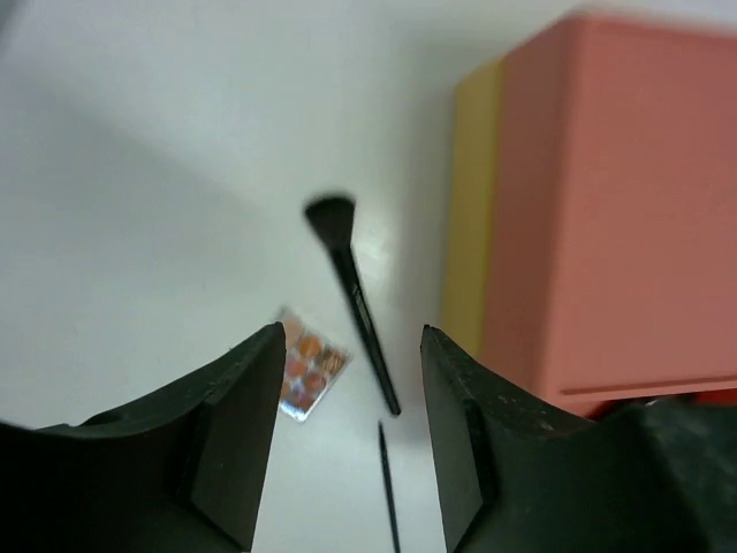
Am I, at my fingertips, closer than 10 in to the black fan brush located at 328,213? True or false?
true
